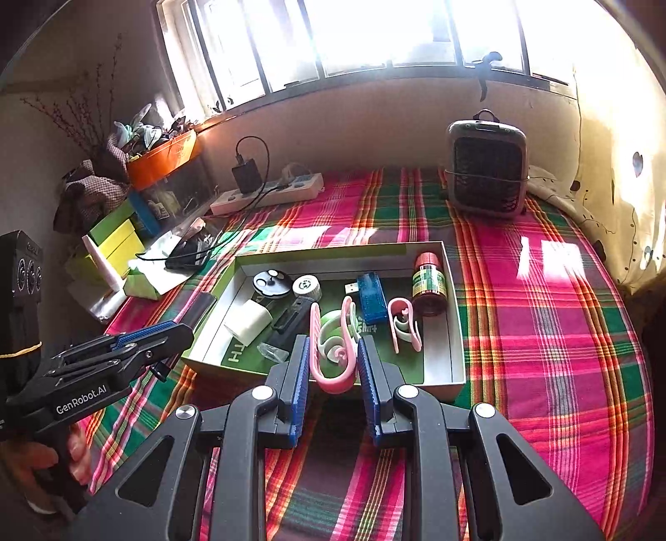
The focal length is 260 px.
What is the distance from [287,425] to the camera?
0.226 feet

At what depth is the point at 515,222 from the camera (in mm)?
295

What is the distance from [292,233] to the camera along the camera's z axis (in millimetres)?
381

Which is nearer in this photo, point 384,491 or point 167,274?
point 384,491

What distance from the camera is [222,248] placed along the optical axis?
1.331 feet

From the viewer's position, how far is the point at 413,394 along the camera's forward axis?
0.251ft

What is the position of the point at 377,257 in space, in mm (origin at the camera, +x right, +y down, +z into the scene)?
(48, -22, 264)

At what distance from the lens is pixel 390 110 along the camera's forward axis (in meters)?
0.416

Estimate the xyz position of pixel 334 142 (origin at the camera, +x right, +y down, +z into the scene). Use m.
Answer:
(0.007, -0.296, 0.501)

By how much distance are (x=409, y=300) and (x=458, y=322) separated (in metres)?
0.071

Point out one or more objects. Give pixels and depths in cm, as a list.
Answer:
- pink clip (333,354): 12.0 cm

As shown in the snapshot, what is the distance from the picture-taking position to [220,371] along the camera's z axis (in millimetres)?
194

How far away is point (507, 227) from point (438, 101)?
28.0cm

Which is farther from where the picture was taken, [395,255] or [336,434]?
[395,255]

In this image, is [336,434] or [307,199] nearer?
[336,434]

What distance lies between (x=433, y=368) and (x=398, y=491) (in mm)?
100

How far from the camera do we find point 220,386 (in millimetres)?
213

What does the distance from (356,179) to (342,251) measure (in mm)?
292
